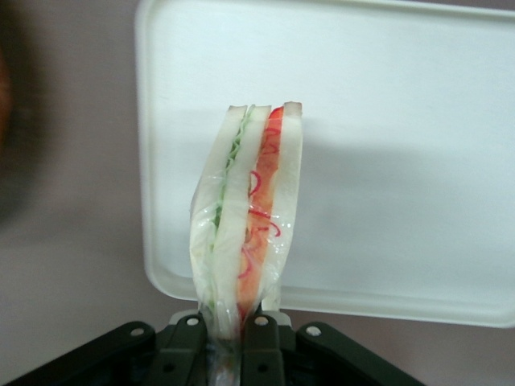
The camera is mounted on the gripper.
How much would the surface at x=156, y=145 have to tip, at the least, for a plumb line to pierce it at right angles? 0 deg
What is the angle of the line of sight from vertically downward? 20 deg
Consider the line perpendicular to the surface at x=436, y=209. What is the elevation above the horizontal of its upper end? 89 deg
